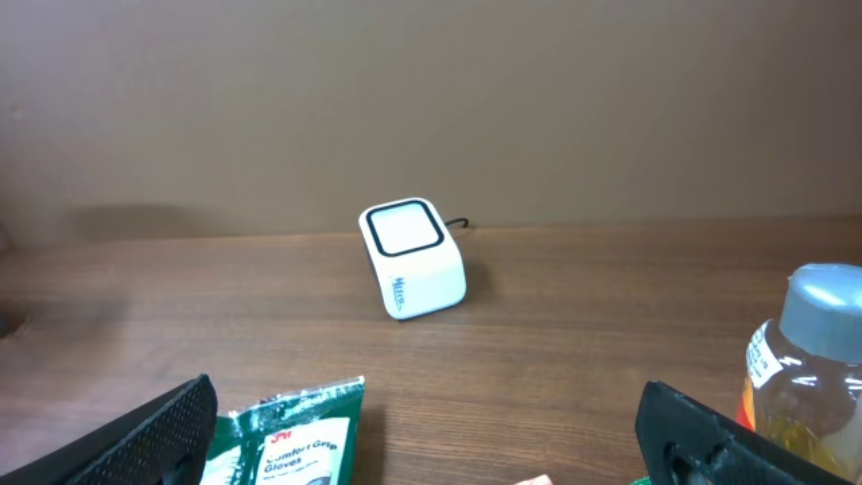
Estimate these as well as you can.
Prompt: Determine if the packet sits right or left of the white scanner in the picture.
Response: Left.

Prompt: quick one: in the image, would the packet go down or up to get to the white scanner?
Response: Up.

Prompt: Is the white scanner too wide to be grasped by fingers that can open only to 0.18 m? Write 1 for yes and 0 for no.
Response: 0

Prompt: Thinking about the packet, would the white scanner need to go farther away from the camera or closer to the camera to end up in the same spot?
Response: Closer.

